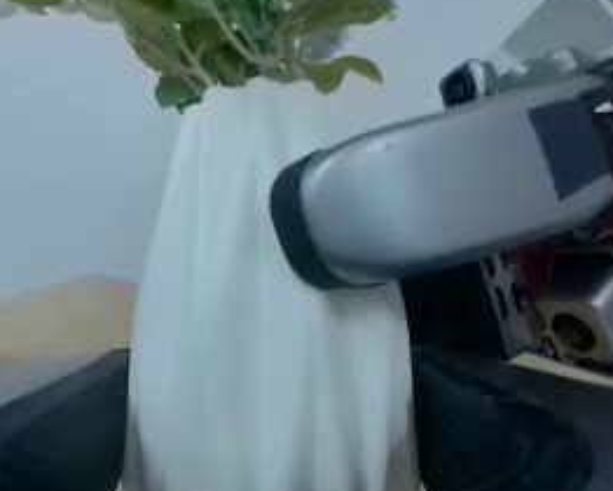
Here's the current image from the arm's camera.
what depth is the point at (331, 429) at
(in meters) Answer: Estimated at 0.070 m.
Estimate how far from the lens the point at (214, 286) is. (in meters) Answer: Around 0.068 m.
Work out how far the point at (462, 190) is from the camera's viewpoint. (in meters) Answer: Close to 0.065 m.
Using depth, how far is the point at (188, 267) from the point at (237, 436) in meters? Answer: I get 0.036 m.
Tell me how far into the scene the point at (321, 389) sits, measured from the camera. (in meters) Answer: I'd say 0.070 m.
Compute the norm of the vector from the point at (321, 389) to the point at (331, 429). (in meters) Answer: approx 0.009 m
